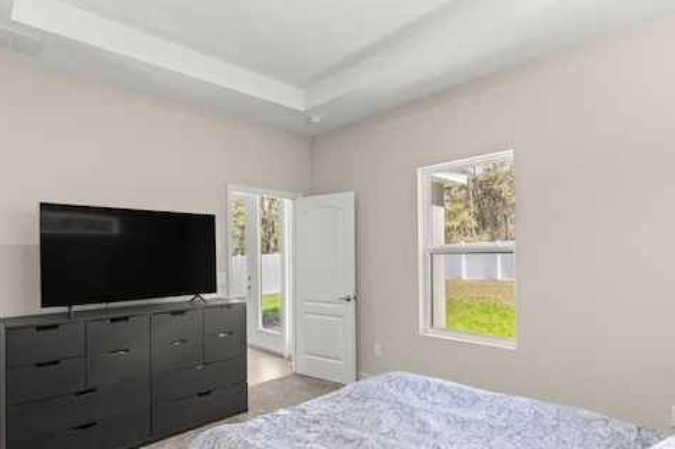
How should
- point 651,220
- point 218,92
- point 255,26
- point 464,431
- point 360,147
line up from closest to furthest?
point 464,431
point 651,220
point 255,26
point 218,92
point 360,147

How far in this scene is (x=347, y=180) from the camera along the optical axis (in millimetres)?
4538

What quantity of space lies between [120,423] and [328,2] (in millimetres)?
3071

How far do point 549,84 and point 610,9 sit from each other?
602 millimetres

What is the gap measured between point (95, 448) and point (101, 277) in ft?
3.68

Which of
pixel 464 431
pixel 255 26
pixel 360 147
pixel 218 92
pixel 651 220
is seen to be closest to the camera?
pixel 464 431

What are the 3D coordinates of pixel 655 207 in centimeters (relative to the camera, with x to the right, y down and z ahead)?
(194, -10, 256)

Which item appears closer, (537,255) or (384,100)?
(537,255)

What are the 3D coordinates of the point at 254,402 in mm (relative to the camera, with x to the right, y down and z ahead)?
(-754, 1618, 3844)

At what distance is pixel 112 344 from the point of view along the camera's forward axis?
9.48 ft

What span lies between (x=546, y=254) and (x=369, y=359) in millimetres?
2032

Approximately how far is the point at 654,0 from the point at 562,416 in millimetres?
2354

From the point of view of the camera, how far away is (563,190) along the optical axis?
297cm

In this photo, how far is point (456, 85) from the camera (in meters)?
3.61

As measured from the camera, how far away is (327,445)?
160cm

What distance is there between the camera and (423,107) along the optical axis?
153 inches

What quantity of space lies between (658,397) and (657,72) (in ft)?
6.50

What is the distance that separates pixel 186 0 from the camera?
109 inches

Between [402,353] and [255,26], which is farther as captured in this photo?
[402,353]

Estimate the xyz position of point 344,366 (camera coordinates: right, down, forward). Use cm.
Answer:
(8, 144, 428)

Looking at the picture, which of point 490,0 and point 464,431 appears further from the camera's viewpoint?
point 490,0

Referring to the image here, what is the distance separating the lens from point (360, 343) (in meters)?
4.32

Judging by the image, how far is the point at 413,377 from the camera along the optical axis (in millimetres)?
2340
